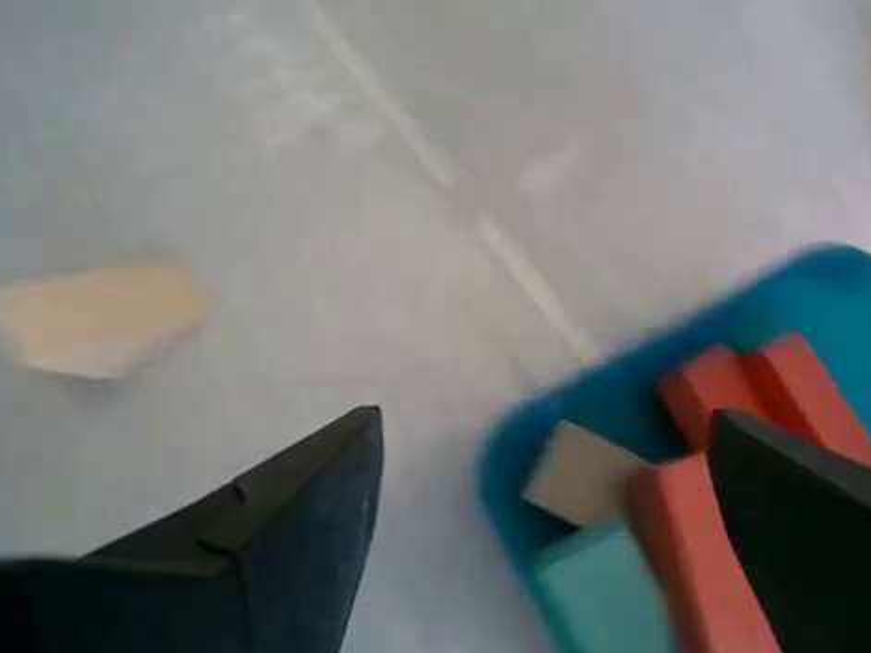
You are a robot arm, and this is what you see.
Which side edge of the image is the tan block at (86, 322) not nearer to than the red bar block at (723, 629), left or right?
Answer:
Right
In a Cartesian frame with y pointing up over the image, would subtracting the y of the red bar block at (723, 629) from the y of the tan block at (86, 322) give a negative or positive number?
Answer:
Positive
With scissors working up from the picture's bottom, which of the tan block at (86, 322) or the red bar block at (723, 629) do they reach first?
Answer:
The red bar block
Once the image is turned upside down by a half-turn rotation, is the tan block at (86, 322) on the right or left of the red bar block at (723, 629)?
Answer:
Right
